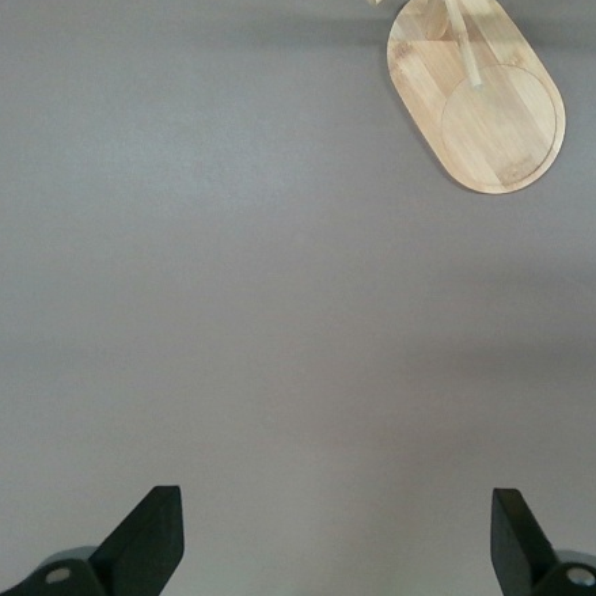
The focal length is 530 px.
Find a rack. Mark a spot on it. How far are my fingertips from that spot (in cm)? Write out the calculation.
Where the fingertips would meet: pixel (336, 518), depth ≈ 16.4 cm
Rack: pixel (494, 105), depth ≈ 53.9 cm
Forward = object depth - fingertip depth = 53.9 - 16.4 = 37.5 cm
Right of the fingertips ≈ 13.9 cm
Down from the fingertips ≈ -28.3 cm
Total distance = √(forward² + right² + down²) = √(37.5² + 13.9² + (-28.3)²) = 49.0 cm
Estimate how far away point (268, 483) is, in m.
0.643
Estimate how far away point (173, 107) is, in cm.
55.2
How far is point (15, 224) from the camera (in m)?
0.580
